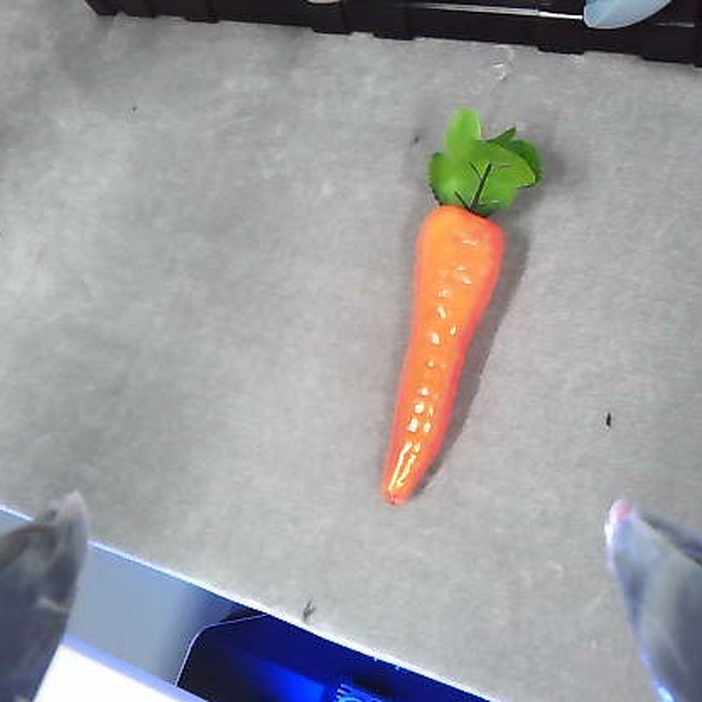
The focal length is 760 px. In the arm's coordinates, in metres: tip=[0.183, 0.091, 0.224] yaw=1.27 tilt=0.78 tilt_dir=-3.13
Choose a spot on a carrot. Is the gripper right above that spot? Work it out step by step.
Carrot: pixel (478, 176)
Spot straight below the gripper: (496, 611)
Gap right in the image ≈ 0.008 m (as if seen from straight overhead; perspective puts the point's pixel left of the landing spot)
Gap up in the image ≈ 0.187 m
Image right, in the arm's axes = (cos(yaw), sin(yaw)) = (cos(1.27), sin(1.27)) = (0.296, 0.955)
Image up, in the arm's axes = (-sin(yaw), cos(yaw)) = (-0.955, 0.296)
Move = gap right × image right + gap up × image up = 0.008 × (0.296, 0.955) + 0.187 × (-0.955, 0.296) = (-0.176, 0.063) m
Goal = tip + move = (0.183, 0.091) + (-0.176, 0.063) = (0.007, 0.154) m
Length of the move = √((-0.176)² + 0.063²) = 0.187 m
Lined up (within 0.02 m)? 0.187 ≥ 0.02, so no
